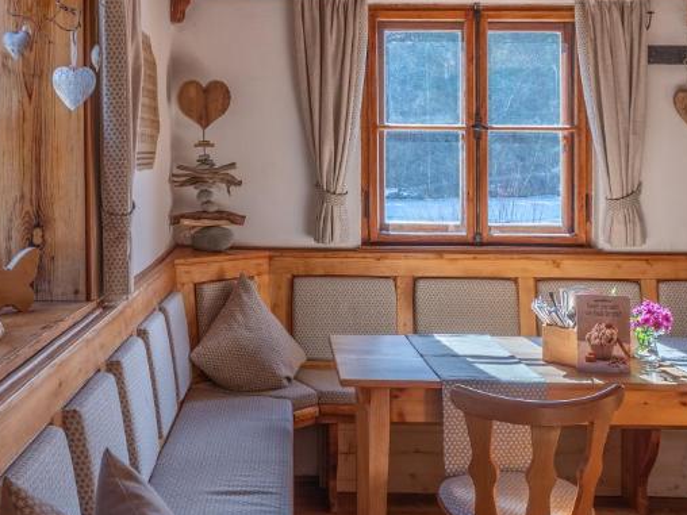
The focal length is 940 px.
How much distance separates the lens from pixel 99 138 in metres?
3.05

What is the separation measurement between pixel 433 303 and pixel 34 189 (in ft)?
7.68

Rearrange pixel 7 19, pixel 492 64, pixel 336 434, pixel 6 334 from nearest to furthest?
pixel 6 334 < pixel 7 19 < pixel 336 434 < pixel 492 64

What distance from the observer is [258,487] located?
2.90m

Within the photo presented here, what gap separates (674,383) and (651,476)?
1720mm

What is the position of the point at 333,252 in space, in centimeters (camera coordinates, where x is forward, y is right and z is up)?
(483, -6, 3)

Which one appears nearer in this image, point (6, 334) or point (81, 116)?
point (6, 334)

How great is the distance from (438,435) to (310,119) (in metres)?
1.69

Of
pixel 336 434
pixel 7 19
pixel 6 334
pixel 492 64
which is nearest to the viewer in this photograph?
pixel 6 334

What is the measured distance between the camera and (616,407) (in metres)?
2.56

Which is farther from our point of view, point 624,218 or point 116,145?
point 624,218

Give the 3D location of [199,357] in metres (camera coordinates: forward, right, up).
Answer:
(4.10, -0.63, -0.44)

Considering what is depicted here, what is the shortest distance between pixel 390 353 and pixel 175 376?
0.88 metres

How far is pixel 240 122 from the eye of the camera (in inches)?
192

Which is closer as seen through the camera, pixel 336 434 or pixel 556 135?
pixel 336 434

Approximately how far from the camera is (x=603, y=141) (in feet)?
16.0

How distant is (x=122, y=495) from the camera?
178 centimetres

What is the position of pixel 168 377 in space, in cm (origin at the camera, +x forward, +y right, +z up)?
(355, -67, -46)

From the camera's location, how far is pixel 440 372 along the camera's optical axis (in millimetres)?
3177

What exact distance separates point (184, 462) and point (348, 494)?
1337mm

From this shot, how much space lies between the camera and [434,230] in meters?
5.02

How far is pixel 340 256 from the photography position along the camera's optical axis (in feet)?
15.8

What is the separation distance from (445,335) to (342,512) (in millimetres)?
891
